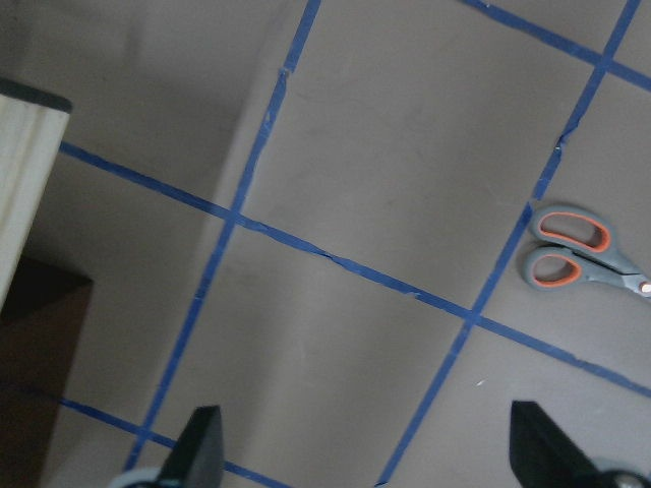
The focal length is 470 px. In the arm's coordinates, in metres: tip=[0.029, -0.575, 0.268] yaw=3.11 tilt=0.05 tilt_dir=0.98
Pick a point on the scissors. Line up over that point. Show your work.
Scissors: pixel (588, 259)
Where the gripper would land: (348, 262)
Offset right in the image: about 0.214 m
Offset up in the image: about 0.001 m
Image right, in the arm's axes = (cos(yaw), sin(yaw)) = (cos(3.11), sin(3.11)) = (-1.000, 0.032)
Image up, in the arm's axes = (-sin(yaw), cos(yaw)) = (-0.032, -1.000)
Move = offset right * image right + offset up * image up = 0.214 * (-1.000, 0.032) + 0.001 * (-0.032, -1.000) = (-0.214, 0.006) m
New position = tip + move = (0.029, -0.575) + (-0.214, 0.006) = (-0.185, -0.569) m
Distance to move = sqrt((-0.214)^2 + 0.006^2) = 0.214 m
Lined up already (within 0.02 m)? 0.214 >= 0.02, so no
